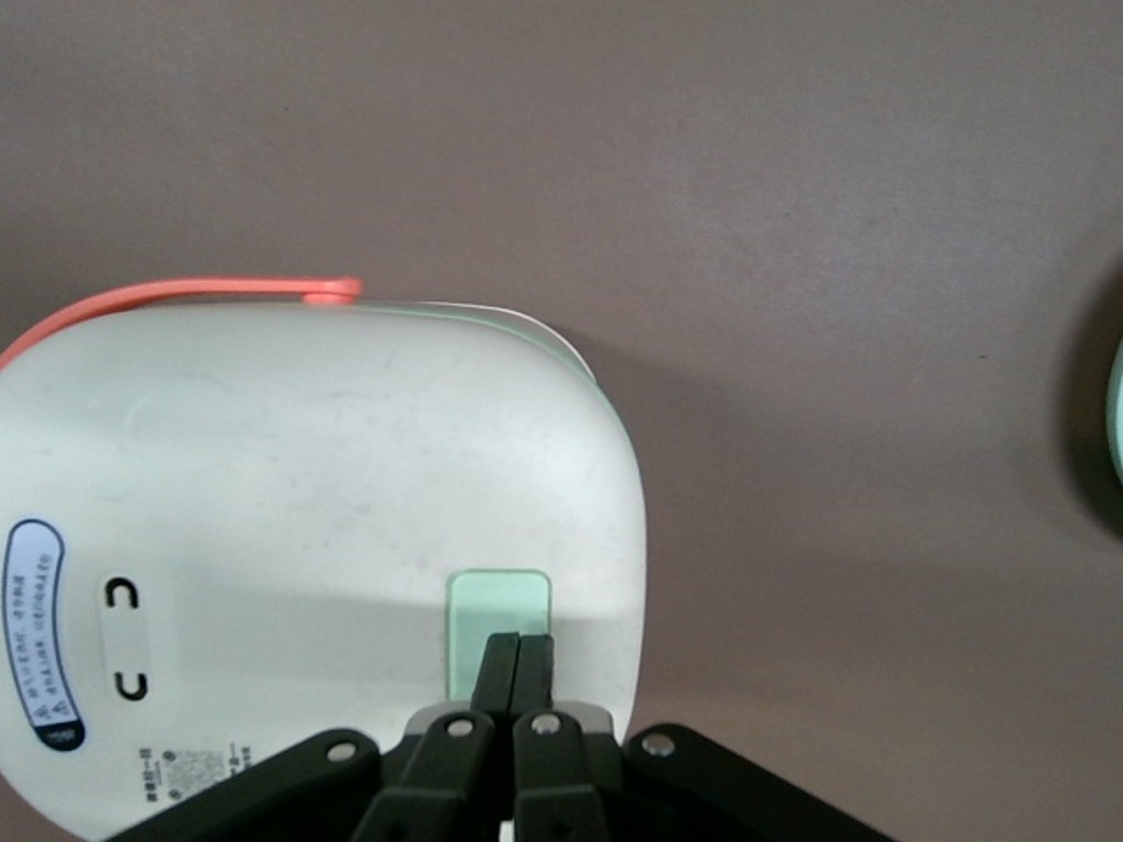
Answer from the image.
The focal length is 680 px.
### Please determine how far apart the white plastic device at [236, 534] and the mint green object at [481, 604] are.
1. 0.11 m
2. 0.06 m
2. 0.06 m

